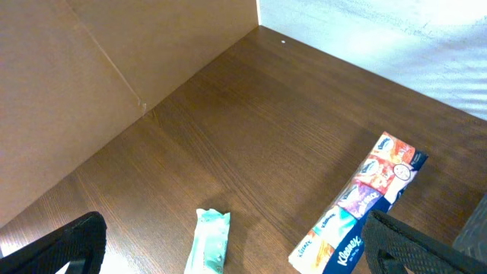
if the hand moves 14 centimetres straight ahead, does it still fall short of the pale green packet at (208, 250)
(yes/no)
yes
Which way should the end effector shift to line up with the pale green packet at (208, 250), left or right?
Left, I think.
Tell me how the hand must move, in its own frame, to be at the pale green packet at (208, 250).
Move the gripper 5.4 centimetres left, 25.3 centimetres down and 19.6 centimetres forward.
